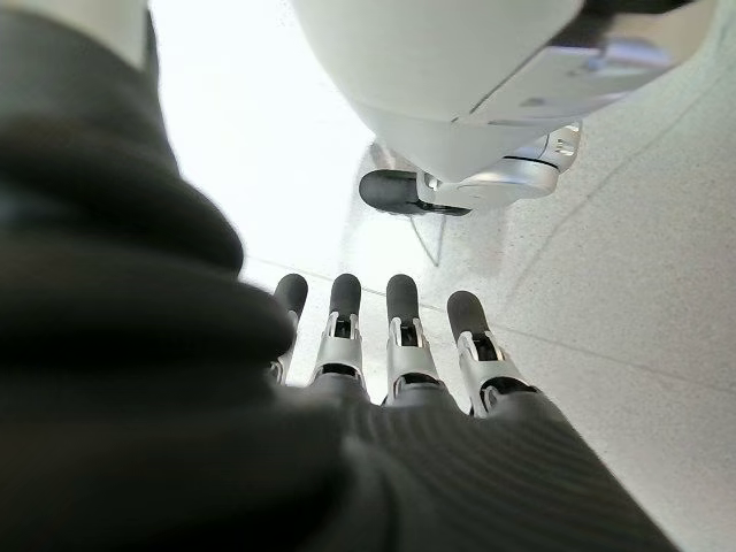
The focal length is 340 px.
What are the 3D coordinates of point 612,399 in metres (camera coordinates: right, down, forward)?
(0.338, 0.152, 0.426)

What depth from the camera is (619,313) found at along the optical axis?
1.370 feet

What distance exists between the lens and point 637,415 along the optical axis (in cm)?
42.6

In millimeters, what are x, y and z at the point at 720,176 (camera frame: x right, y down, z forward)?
(449, -121, 394)

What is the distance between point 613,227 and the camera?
40.7cm

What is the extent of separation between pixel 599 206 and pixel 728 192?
15.8cm

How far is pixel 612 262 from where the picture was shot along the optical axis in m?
0.412

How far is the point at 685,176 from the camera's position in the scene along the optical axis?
0.396m

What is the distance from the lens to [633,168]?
39.7 cm

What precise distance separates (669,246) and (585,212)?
4.42 inches

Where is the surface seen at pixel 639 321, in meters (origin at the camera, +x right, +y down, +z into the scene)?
(0.365, 0.053, 0.418)

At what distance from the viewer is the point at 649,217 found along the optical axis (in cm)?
40.4

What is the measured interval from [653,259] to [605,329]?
0.101 metres

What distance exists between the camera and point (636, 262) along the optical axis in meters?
0.411

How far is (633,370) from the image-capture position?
422 mm
